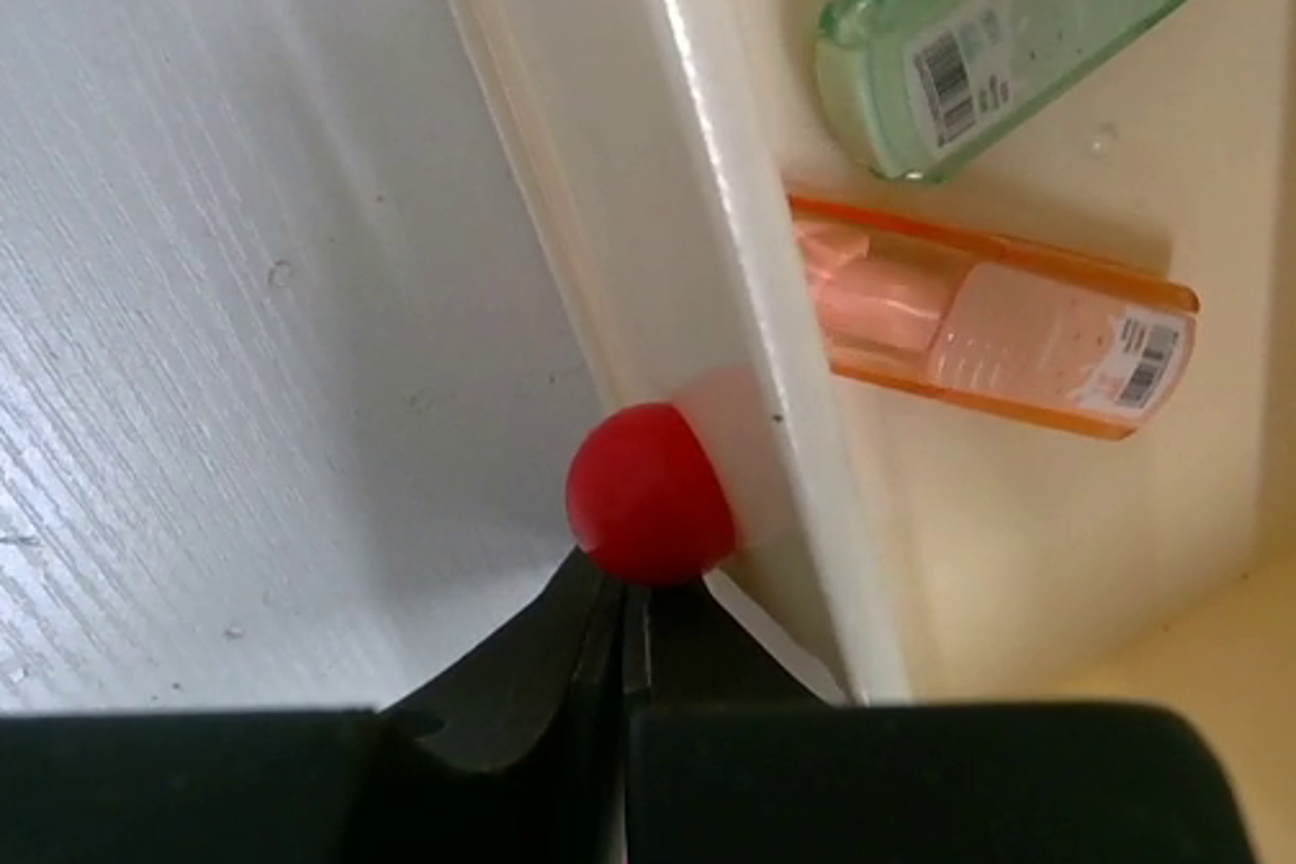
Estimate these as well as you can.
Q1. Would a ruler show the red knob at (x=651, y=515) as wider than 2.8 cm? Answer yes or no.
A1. No

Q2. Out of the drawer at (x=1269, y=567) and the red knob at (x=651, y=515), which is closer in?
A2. The red knob

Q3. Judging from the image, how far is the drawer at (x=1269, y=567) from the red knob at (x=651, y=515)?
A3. Around 16.0 cm

